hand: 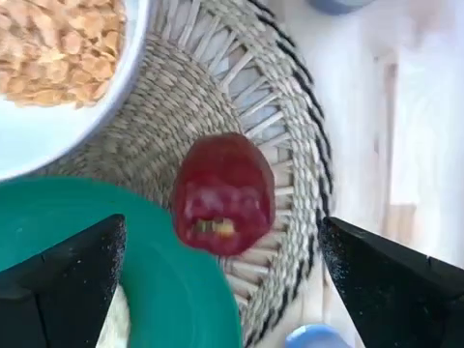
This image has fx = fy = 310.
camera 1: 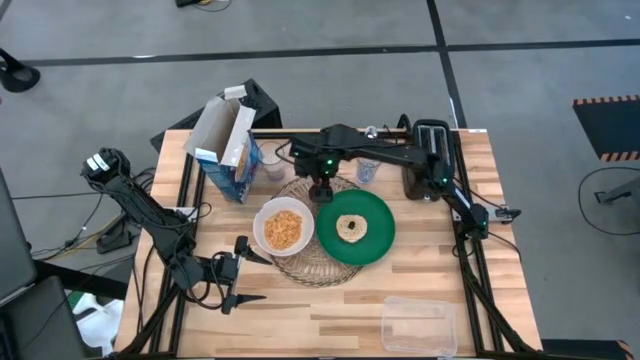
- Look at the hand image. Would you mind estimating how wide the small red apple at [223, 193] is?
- 57 millimetres
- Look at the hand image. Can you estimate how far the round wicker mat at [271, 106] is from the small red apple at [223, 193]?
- 105 millimetres
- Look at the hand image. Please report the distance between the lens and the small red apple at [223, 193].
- 165 millimetres
